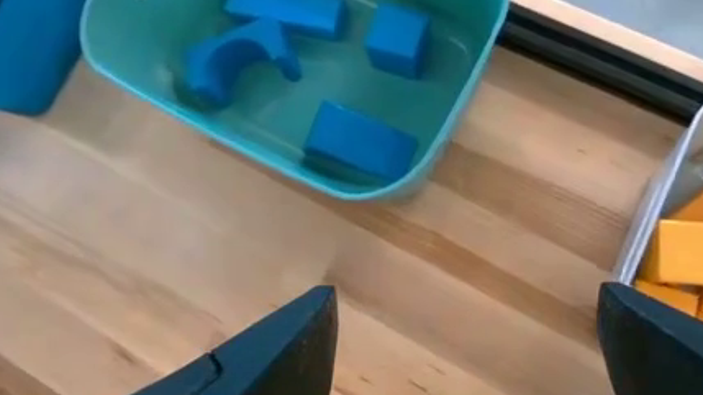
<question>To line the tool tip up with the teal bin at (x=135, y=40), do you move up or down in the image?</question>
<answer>Go up.</answer>
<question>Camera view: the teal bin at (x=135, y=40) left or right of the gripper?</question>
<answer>Left for the teal bin at (x=135, y=40).</answer>
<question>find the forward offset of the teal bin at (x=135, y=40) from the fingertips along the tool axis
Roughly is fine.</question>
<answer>I'd say 0.23 m.</answer>
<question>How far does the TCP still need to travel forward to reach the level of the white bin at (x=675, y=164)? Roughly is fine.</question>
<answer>0.13 m forward.</answer>
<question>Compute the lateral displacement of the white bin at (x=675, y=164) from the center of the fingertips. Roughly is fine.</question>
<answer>About 0.10 m right, I think.</answer>
